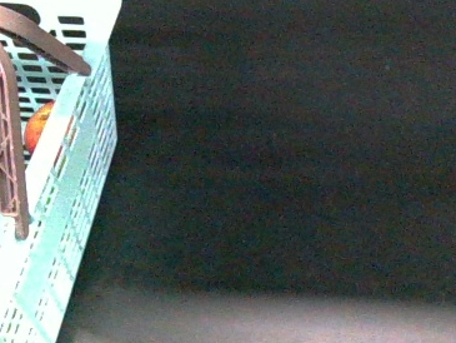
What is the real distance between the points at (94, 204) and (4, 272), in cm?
23.0
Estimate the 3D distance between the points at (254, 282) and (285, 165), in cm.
15.9
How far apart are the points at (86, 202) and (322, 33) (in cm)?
43.7
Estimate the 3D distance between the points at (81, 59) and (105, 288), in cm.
22.9
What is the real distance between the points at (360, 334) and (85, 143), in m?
0.32
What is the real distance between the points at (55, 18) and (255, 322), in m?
0.37
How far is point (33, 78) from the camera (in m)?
0.55
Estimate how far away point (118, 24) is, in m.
0.44
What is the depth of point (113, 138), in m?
0.57
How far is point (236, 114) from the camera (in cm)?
59.9
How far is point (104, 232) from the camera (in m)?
0.49
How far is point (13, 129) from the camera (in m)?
0.28
